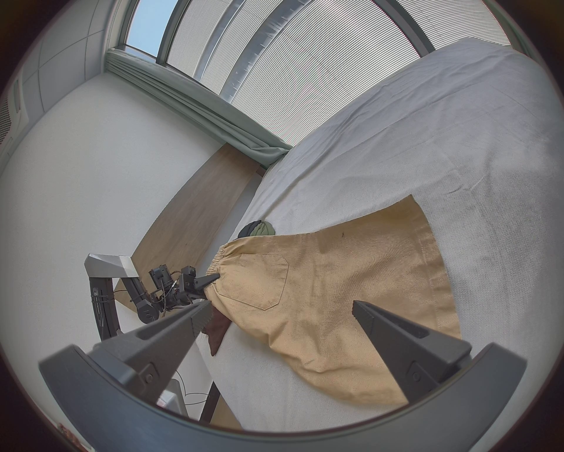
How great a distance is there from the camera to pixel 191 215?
0.926 metres

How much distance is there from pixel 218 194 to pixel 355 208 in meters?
1.033

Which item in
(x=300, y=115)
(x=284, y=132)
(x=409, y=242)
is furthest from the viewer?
(x=284, y=132)

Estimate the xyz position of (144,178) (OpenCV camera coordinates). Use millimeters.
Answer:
(-959, -332, 811)

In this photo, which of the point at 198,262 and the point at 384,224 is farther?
the point at 198,262

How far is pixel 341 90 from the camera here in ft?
2.583

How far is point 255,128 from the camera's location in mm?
1100

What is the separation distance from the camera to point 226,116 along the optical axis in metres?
1.028

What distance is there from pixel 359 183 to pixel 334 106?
979mm

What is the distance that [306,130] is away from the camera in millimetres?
1092

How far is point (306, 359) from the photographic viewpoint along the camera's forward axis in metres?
0.169

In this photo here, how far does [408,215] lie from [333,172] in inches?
11.97

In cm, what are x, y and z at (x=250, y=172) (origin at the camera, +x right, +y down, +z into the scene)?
(-28.1, -48.7, 131.4)

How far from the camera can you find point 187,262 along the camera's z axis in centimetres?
81.7

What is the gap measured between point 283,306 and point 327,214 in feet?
0.735

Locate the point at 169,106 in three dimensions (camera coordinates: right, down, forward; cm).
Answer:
(-107.6, -114.1, 100.3)

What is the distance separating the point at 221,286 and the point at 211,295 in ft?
0.105

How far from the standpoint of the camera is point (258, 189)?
45.34 inches

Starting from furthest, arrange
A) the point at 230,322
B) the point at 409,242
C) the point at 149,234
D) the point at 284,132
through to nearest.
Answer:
the point at 284,132, the point at 149,234, the point at 230,322, the point at 409,242

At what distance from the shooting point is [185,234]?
871mm

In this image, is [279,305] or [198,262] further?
[198,262]

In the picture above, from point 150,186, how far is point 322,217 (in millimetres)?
1130

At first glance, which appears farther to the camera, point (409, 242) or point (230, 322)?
point (230, 322)
